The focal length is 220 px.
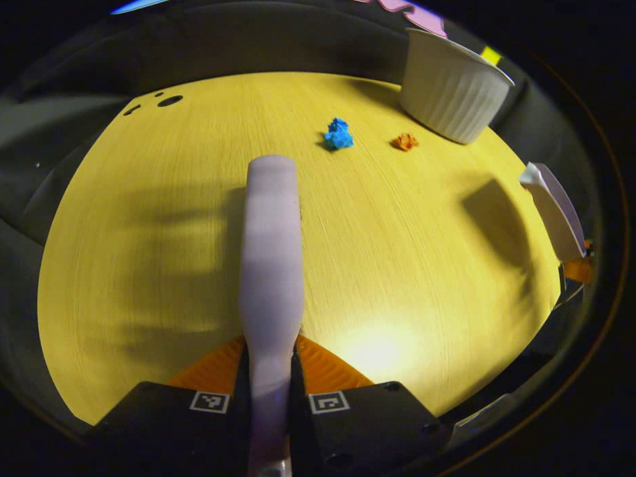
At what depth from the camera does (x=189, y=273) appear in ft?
0.476

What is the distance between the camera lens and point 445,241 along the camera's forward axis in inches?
8.07

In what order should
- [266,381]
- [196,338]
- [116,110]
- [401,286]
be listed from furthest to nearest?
[116,110] > [401,286] > [196,338] > [266,381]

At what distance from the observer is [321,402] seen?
0.213ft

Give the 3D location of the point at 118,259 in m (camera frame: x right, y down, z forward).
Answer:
(-0.176, 0.021, 0.134)

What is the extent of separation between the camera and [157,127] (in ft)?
0.724

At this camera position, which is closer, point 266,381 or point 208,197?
point 266,381

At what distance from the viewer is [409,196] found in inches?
8.80

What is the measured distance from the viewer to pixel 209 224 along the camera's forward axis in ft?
0.550

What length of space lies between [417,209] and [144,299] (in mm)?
276

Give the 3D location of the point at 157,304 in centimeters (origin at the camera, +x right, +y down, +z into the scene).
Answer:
(-12.0, 5.9, 12.8)

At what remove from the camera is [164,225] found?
15.9cm

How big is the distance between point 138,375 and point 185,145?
284mm

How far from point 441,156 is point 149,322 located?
0.433 metres

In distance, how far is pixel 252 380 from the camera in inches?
3.56

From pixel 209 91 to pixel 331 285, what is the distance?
426 millimetres

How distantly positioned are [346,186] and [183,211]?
0.517 ft

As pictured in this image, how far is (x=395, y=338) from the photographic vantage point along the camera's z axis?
15.2 centimetres

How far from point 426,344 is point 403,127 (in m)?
0.349

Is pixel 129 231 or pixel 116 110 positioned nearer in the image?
pixel 129 231

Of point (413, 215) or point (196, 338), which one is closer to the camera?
point (196, 338)

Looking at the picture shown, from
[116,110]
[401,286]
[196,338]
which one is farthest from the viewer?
[116,110]

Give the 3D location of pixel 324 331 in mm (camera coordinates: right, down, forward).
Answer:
(8, 76, 146)
